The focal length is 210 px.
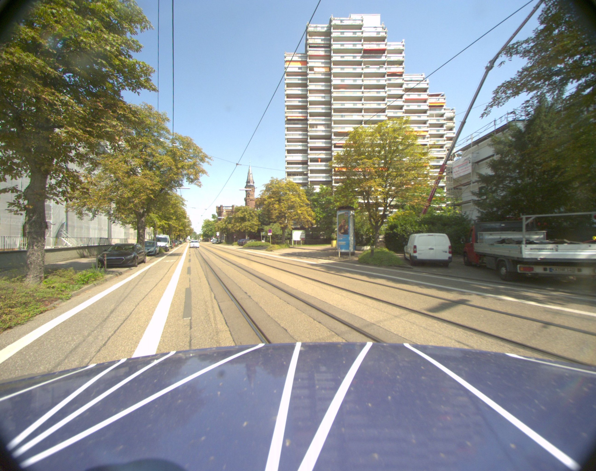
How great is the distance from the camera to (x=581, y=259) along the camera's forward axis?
570cm

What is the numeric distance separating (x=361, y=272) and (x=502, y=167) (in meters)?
12.0

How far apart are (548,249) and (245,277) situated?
32.7ft

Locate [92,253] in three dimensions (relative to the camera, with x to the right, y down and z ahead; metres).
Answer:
(-18.79, 1.40, 19.01)

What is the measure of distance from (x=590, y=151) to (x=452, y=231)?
9.12 metres

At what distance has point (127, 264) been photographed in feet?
40.8

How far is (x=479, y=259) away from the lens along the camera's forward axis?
9.82 metres

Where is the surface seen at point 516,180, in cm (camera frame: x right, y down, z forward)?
(1240, -328, 1195)

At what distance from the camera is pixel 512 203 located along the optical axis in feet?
37.2

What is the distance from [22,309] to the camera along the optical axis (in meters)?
4.67

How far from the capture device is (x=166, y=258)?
61.9 ft

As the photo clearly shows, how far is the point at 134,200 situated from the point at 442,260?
21.8 metres

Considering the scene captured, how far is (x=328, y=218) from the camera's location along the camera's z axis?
43923mm

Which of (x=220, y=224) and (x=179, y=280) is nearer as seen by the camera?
(x=179, y=280)

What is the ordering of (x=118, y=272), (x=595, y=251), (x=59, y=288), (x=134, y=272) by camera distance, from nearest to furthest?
(x=595, y=251) < (x=59, y=288) < (x=118, y=272) < (x=134, y=272)

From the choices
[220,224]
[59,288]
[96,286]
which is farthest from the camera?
[220,224]

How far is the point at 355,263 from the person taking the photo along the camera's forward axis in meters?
13.3

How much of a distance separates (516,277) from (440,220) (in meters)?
13.2

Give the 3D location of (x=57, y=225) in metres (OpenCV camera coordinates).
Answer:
(-29.71, -1.49, 25.68)

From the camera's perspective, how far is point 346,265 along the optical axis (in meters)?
11.8

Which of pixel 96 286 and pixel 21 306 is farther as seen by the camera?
pixel 96 286

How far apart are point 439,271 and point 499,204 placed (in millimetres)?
5985

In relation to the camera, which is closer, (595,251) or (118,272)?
(595,251)
